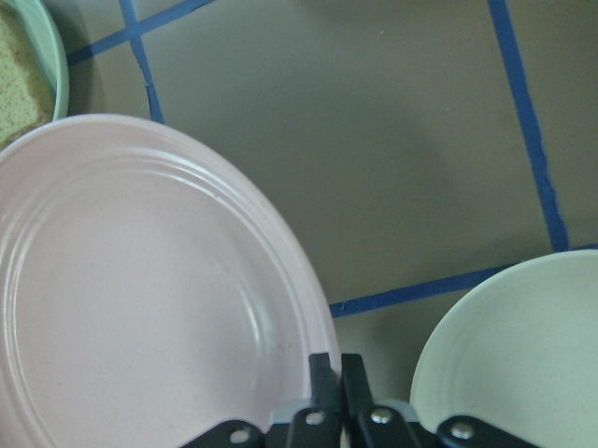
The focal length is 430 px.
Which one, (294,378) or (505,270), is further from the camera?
(505,270)

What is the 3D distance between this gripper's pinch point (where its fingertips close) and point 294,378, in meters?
0.015

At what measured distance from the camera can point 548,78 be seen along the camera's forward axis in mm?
261

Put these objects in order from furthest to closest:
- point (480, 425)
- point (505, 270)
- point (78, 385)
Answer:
point (505, 270), point (78, 385), point (480, 425)

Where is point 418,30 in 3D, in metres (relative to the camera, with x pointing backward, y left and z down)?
(-0.278, -0.075, -0.126)

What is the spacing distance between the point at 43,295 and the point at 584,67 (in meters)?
0.317

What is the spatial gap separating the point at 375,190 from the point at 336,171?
2.9 centimetres

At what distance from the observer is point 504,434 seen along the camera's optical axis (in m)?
0.104

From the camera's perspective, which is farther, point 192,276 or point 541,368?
point 541,368

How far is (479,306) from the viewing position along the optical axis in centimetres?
26.1

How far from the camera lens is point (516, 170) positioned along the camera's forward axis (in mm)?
269

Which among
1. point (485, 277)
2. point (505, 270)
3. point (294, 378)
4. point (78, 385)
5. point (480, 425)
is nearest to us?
point (480, 425)

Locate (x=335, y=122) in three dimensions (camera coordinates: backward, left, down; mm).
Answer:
(-296, -23, -70)

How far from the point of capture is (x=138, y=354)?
0.600 feet

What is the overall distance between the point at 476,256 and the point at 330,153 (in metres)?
0.117

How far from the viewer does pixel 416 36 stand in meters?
0.279

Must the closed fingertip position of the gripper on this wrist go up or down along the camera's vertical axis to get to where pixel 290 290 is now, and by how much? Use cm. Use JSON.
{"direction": "up", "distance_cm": 3.4}

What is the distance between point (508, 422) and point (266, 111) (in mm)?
260

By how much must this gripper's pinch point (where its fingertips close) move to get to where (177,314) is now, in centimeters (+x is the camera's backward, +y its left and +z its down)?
(-1.8, 6.3, -2.1)

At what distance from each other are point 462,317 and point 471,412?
65mm

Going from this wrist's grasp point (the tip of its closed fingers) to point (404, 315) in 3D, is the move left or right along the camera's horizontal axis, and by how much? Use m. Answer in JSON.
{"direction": "right", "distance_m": 0.057}

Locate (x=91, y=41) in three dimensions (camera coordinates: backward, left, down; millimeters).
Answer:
(-339, 165, -145)

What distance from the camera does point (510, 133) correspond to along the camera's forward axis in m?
0.268

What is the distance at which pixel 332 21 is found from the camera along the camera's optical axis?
29.1 centimetres

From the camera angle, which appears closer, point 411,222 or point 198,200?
point 198,200

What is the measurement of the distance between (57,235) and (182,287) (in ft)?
0.211

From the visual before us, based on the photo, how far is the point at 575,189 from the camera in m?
0.261
